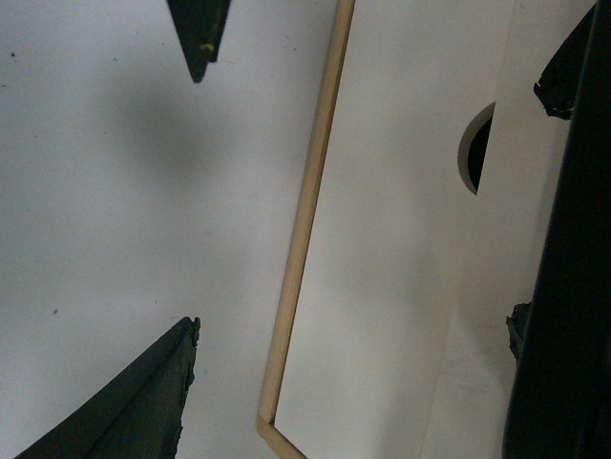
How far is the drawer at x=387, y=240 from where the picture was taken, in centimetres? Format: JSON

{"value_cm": 17.3}

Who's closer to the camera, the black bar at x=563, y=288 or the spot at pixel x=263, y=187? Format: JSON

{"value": "black bar at x=563, y=288"}

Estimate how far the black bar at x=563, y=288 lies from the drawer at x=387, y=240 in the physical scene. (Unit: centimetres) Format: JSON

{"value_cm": 11.2}

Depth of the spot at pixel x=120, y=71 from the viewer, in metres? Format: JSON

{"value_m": 0.164}

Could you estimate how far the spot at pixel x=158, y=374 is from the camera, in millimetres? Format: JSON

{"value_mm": 80}

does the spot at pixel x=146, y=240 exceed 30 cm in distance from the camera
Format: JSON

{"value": false}

